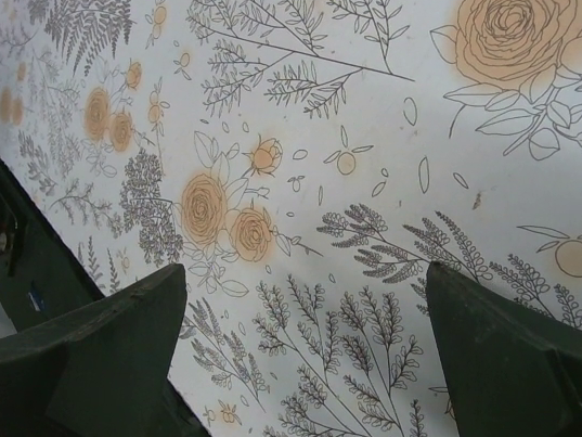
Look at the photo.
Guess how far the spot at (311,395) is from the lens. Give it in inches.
7.4 in
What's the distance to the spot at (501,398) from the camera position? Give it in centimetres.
8.9 cm
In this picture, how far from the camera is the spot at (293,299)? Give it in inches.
7.7 in
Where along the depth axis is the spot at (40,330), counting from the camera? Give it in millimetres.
90 mm
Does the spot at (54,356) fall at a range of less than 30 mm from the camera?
nope
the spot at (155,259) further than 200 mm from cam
yep
